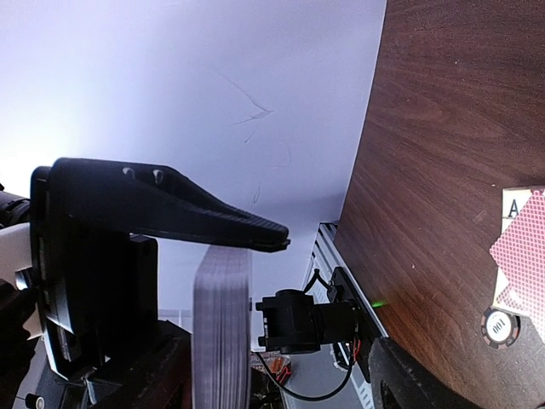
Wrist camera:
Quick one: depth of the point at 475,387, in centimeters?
About 18.2 cm from the camera.
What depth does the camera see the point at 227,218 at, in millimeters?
I'd say 93 mm.
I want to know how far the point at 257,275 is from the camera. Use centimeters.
About 63.1 cm from the camera.
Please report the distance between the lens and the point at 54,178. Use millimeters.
It's about 85 mm away.
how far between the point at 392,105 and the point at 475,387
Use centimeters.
Approximately 34.6 cm.
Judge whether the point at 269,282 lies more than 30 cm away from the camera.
Yes.
